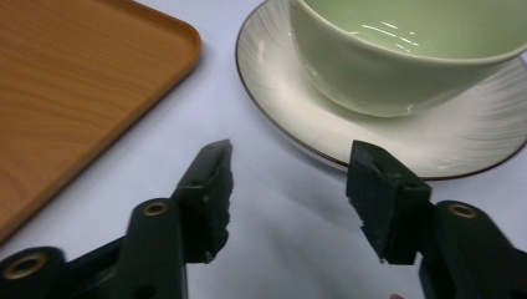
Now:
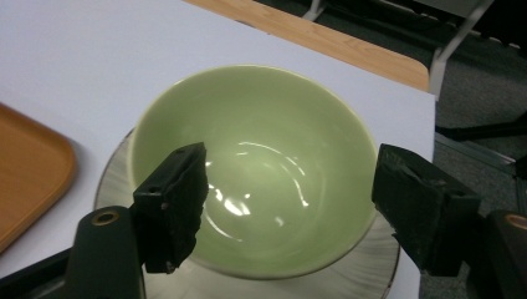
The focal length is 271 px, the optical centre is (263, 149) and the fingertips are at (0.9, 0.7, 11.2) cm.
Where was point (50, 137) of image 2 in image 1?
[176, 28]
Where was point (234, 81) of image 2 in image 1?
out of view
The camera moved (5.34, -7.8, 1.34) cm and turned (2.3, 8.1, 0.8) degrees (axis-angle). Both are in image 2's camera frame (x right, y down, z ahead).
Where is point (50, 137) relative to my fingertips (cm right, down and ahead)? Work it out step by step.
Match in image 1: (176, 28)
Lens distortion: small
With the camera's turn undone = (176, 28) rotated by (-2.3, -8.1, -0.8) degrees = (132, 36)
Disparity in y = 36 - 137 = -101 px
Pixels from centre = 36 - 149 = -113 px
Depth = (focal length * move down - pixels from centre * move ahead) / disparity = (271 * (-7.8) - (-113) * 1.34) / (-101) = (-2113.8 - (-151.42)) / (-101) = -1962.38 / (-101) = 19.4 cm
Right of the camera: about -15.4 cm
Down from the camera: about -0.8 cm
Offset = (right, down, depth) - fingertips = (-15.4, -0.8, 19.4) - (0.9, 0.7, 11.2) = (-16.3, -1.5, 8.2) cm
Between the fingers? no
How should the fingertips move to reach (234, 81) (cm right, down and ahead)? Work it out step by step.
Match in image 1: out of view, so can't triangulate
Depth: about 16.8 cm
Right of the camera = (x - centre x) * depth / focal length = (234 - 263) * 16.8 / 271 = -1.8 cm
Down from the camera = (y - centre y) * depth / focal length = (81 - 149) * 16.8 / 271 = -4.2 cm
Offset = (right, down, depth) - fingertips = (-1.8, -4.2, 16.8) - (0.9, 0.7, 11.2) = (-2.7, -4.9, 5.6) cm
Between the fingers? no
